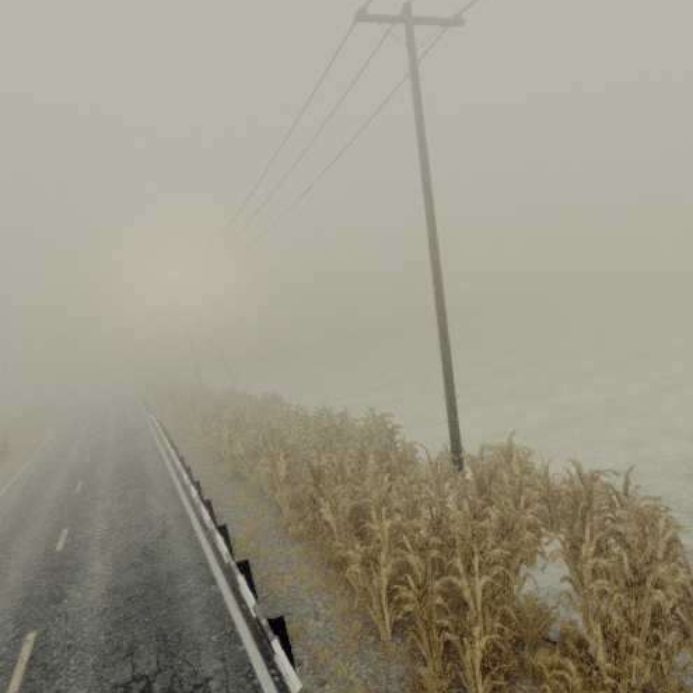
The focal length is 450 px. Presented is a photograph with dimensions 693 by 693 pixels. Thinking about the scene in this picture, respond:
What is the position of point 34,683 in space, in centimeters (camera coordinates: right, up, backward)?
(-513, -555, -678)

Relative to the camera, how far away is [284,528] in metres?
11.3

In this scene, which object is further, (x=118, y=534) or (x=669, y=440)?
(x=669, y=440)

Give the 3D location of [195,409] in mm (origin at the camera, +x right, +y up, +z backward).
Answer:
(-8970, -3777, -25624)

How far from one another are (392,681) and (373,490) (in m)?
4.30

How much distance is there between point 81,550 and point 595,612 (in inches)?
473

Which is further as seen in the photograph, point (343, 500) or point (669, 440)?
point (669, 440)

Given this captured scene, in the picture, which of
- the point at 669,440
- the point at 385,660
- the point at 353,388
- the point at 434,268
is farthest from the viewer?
the point at 353,388

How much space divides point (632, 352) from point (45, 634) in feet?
101

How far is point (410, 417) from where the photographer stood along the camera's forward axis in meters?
22.1

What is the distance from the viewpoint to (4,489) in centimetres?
2028

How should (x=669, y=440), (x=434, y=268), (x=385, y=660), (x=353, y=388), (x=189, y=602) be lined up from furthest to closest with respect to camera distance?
(x=353, y=388)
(x=669, y=440)
(x=434, y=268)
(x=189, y=602)
(x=385, y=660)

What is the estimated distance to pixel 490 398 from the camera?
23.3 metres

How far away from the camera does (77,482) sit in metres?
18.6

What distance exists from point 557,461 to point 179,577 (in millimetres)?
10932

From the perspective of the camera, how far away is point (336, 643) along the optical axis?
278 inches

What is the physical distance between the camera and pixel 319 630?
24.4ft

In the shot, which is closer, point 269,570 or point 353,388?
point 269,570

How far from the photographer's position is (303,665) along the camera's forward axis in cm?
669

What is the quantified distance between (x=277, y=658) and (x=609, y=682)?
3.90m
